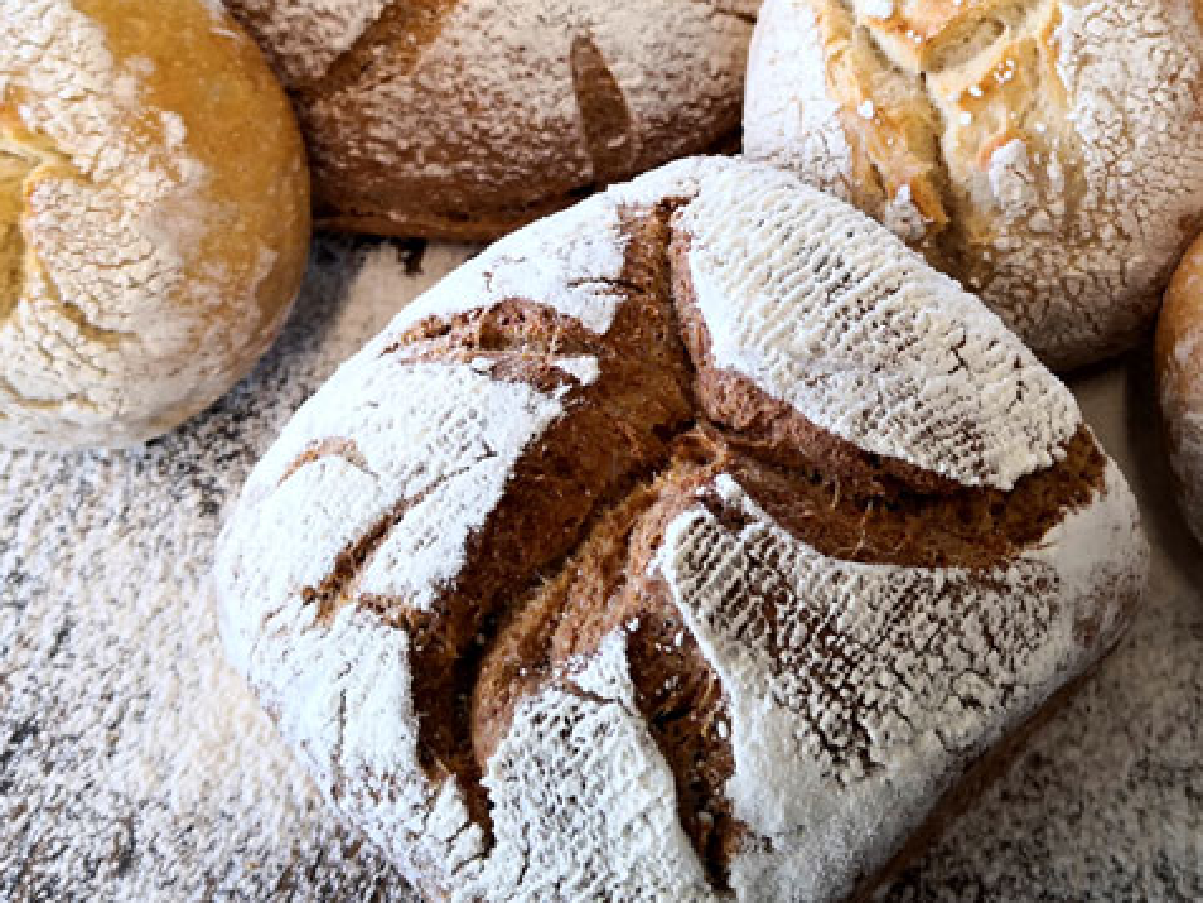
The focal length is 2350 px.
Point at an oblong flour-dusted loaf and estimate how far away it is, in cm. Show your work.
Pixel: (672, 591)
Endpoints: (361, 826), (1005, 334)
Size in the image = sqrt((1005 - 361)^2 + (826 - 334)^2) = 810 px
Physical size: about 14.0 cm
Depth = focal length * physical size / size in the image = 2350 * 14.0 / 810 = 40.6 cm
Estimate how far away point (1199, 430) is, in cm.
45.3
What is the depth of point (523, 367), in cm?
41.9
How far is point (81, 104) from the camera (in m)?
0.462
